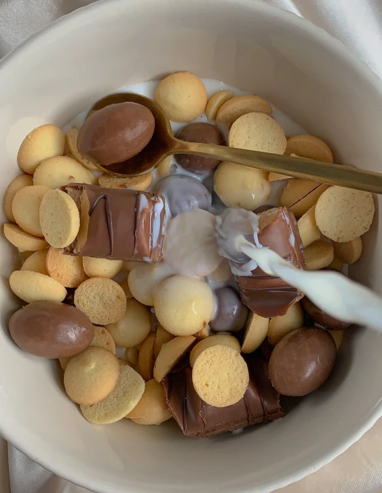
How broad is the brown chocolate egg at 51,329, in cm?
That'd be about 1.9 centimeters.
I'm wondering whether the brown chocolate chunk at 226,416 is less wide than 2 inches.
Yes.
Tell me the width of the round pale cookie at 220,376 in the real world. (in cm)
That'd be about 2.0 centimeters.
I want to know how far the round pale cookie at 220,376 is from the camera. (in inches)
Maybe 10.1 inches.
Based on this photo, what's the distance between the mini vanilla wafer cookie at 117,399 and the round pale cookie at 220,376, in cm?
Around 3.8 centimeters.
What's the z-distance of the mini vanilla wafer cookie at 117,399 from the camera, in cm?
It's 25.7 centimeters away.
